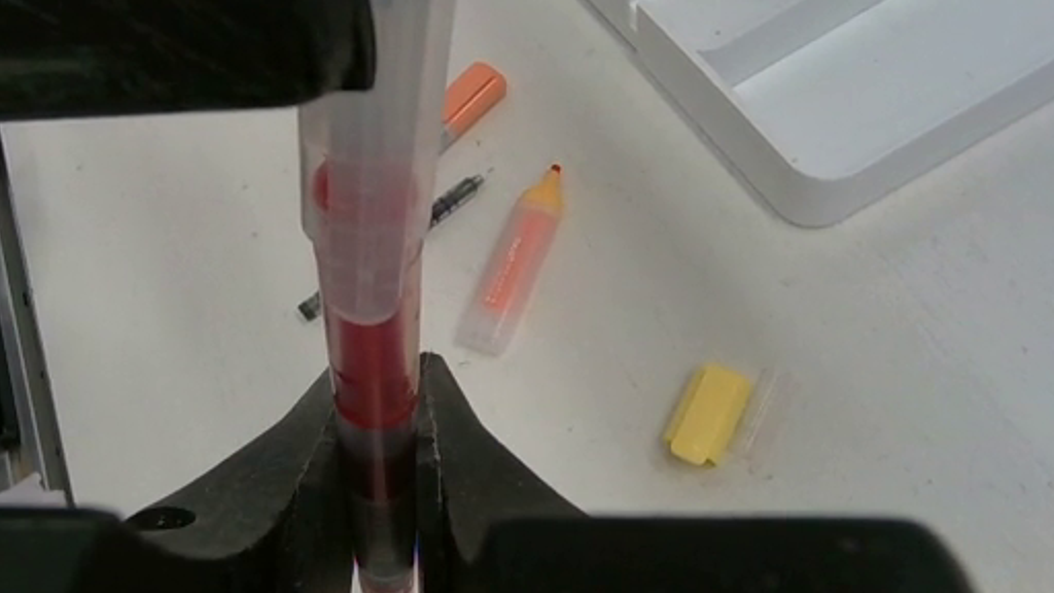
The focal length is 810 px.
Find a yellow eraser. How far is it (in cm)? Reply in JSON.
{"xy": [700, 431], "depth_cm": 32.5}
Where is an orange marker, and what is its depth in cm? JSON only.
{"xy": [509, 281], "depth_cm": 38.0}
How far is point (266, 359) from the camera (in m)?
0.407
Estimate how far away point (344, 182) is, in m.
0.068
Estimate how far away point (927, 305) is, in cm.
34.0
